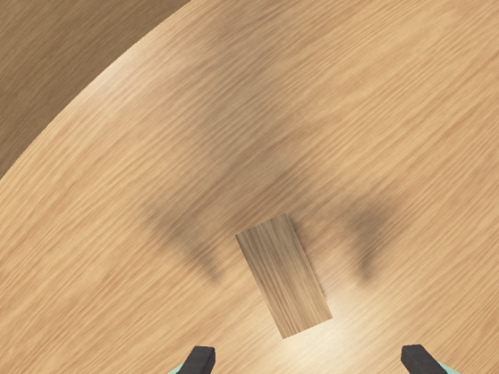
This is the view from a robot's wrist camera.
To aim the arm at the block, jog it 0.011 m to the left and 0.026 m up.
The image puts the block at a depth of 0.181 m.
